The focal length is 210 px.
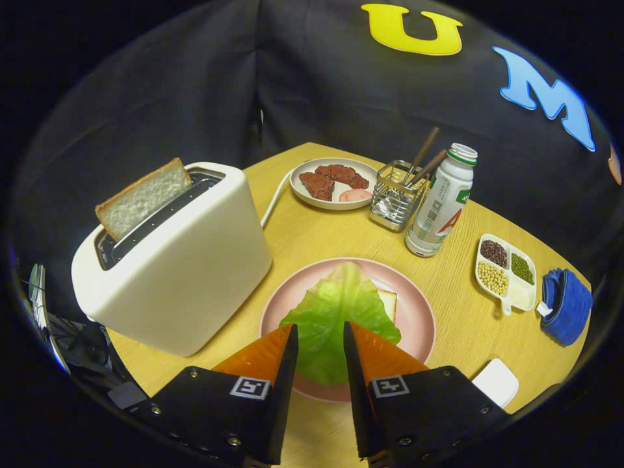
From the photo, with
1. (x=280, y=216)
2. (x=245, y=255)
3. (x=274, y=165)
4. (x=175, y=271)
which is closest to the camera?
(x=175, y=271)

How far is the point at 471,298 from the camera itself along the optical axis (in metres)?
0.23

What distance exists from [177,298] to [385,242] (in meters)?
0.32

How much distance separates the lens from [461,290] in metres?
0.25

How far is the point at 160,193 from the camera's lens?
0.17 m

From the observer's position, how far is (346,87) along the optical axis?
48.3 centimetres

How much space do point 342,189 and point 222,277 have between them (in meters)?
0.34

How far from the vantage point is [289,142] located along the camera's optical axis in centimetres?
75.0

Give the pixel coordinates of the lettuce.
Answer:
[333,312]

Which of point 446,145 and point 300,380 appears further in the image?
point 446,145

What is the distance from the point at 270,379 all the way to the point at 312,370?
0.10 m

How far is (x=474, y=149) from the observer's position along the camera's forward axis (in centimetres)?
40.2

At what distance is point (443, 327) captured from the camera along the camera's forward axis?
21.1cm

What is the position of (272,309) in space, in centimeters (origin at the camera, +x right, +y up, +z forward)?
(-4.7, -10.2, 22.9)

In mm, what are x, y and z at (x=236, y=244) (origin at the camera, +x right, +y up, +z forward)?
(-77, -12, 206)

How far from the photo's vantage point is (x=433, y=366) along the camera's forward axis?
0.17 meters

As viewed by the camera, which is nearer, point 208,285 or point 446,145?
point 208,285

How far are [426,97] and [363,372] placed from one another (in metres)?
0.66
